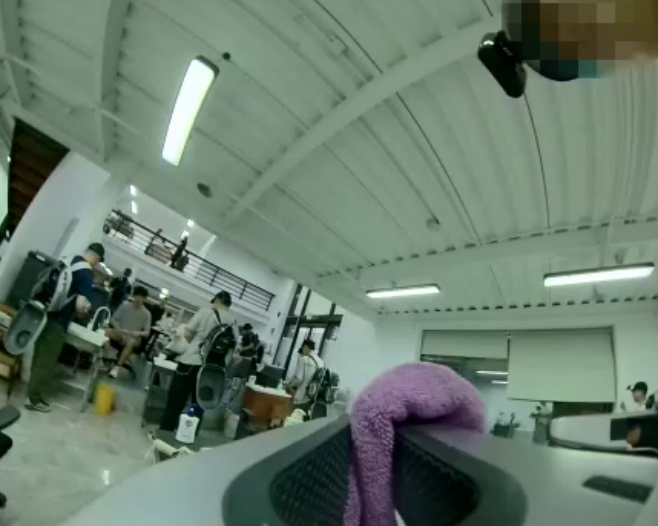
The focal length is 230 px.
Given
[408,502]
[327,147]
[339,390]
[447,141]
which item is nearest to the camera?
[408,502]

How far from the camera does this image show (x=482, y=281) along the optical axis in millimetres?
2831

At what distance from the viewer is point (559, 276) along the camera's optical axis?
65.13 inches

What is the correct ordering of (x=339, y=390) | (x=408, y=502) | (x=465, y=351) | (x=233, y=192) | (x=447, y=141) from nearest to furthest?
1. (x=408, y=502)
2. (x=447, y=141)
3. (x=233, y=192)
4. (x=465, y=351)
5. (x=339, y=390)

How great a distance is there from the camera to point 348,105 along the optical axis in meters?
1.364

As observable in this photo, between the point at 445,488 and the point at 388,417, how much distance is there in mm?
34

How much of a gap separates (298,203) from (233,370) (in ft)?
8.993

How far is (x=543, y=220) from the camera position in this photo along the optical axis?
164.5 centimetres

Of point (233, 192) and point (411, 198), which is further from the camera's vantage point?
point (233, 192)

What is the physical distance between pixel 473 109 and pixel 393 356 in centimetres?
437.5

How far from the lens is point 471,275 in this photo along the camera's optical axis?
110.36 inches

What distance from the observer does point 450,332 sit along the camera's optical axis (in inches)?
158.18

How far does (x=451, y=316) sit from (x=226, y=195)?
4.221m

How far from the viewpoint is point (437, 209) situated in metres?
2.088

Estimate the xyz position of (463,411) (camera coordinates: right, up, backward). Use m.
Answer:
(0.058, -0.063, -0.077)

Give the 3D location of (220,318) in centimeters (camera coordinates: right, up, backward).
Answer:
(-114.8, -54.5, -229.9)

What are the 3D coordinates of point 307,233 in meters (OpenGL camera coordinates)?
(-0.289, 0.394, -3.157)

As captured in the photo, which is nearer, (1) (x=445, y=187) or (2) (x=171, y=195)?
(1) (x=445, y=187)

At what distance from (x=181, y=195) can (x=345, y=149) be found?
2.378 metres

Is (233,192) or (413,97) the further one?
(233,192)

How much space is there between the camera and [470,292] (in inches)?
125.32

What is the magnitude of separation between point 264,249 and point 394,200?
2226 millimetres

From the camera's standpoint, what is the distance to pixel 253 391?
2.855 m
